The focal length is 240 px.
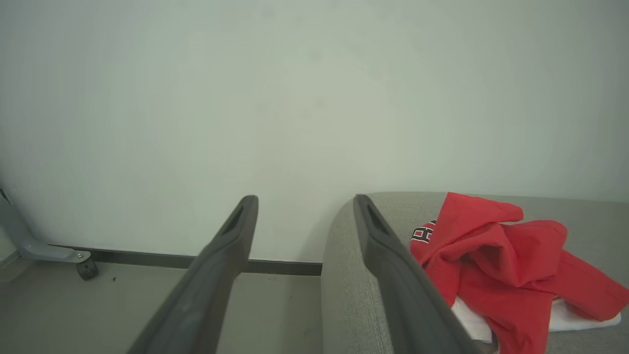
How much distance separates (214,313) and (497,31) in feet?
1.86

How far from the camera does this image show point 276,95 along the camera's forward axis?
0.47m

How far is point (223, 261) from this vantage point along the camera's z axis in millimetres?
77

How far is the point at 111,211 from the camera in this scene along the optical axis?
626mm

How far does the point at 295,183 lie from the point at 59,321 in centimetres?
66.6

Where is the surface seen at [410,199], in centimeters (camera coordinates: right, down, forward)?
(18.0, 0.7, 45.4)

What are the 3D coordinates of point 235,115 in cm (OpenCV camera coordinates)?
(-16.5, -16.5, 49.4)

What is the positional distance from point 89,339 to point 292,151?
2.066 ft

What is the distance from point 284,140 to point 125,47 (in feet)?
1.14

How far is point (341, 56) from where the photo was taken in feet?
1.42

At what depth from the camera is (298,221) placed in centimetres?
61.5

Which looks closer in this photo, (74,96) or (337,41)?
(337,41)

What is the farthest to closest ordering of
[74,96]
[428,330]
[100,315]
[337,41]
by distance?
[100,315] > [74,96] > [337,41] > [428,330]

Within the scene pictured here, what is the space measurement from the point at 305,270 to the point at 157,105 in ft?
1.78

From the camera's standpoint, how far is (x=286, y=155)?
0.53m

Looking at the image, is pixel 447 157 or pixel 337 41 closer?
pixel 337 41

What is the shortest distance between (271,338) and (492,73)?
710 mm

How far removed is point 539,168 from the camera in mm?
503

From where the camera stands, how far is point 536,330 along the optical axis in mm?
178

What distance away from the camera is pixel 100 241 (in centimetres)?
67.9

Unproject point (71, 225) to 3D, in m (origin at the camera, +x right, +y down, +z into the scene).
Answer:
(-0.694, 0.084, 0.656)

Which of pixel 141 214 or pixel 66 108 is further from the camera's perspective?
pixel 141 214

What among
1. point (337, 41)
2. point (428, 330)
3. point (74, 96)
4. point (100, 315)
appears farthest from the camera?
point (100, 315)
